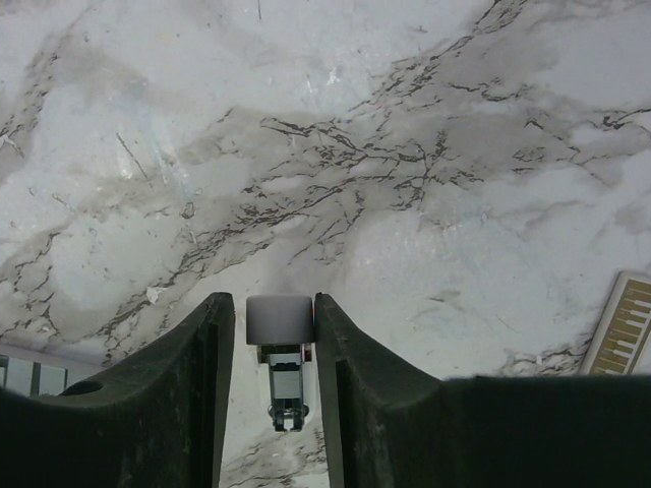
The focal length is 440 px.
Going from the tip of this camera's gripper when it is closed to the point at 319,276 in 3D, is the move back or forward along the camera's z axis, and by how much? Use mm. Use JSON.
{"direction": "forward", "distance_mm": 57}

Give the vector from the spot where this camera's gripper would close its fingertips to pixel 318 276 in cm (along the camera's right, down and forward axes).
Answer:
(1.4, -0.5, 5.7)

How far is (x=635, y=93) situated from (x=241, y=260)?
18.4cm

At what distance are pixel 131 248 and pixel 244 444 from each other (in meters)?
0.12

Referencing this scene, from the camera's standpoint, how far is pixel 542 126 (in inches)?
7.76

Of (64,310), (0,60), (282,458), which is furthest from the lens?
(282,458)

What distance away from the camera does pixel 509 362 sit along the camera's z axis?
0.23 metres

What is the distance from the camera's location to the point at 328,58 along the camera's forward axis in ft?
0.60

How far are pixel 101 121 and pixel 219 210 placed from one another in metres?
0.06

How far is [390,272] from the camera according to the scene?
20.8cm

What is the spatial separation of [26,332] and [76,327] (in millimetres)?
25

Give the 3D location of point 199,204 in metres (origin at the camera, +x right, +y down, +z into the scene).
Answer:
(-0.056, -0.017, 0.192)

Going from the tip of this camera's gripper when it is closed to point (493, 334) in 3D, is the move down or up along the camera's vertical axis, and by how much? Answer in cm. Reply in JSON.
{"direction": "down", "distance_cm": 2.5}

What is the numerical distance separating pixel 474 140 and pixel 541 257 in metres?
0.06

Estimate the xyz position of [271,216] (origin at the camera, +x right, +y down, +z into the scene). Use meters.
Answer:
(-0.025, -0.012, 0.196)

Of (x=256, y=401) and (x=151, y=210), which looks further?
(x=256, y=401)

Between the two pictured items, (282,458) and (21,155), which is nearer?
(21,155)

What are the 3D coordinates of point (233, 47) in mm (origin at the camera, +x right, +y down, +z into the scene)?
(-38, -80, 177)

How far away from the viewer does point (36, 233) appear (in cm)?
18.8

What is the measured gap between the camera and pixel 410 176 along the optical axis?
19.7 cm

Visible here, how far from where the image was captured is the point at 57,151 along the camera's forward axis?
0.18m

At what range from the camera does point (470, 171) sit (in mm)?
199

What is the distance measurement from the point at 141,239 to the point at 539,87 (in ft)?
0.60

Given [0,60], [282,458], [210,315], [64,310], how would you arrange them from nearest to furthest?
[210,315] → [0,60] → [64,310] → [282,458]

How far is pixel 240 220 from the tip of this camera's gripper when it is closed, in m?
0.06

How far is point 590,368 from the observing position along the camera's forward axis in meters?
0.22

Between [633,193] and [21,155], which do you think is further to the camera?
[633,193]
